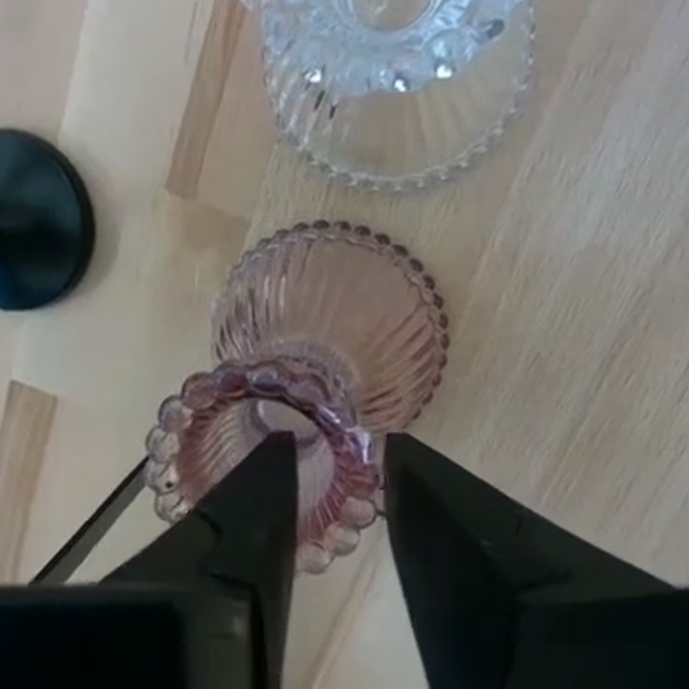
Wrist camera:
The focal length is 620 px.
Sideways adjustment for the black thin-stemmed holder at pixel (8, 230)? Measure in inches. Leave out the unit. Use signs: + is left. 4.4
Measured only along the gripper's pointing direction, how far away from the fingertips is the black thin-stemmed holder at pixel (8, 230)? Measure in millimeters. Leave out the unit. 132
